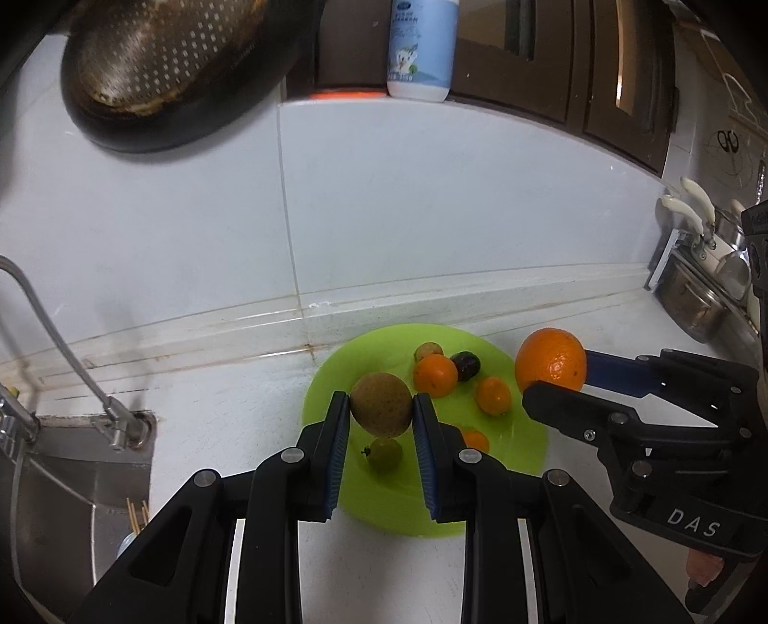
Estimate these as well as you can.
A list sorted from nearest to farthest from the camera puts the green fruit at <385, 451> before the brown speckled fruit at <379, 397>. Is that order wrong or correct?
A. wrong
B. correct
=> A
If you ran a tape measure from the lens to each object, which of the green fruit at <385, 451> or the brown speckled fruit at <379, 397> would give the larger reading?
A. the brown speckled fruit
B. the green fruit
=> B
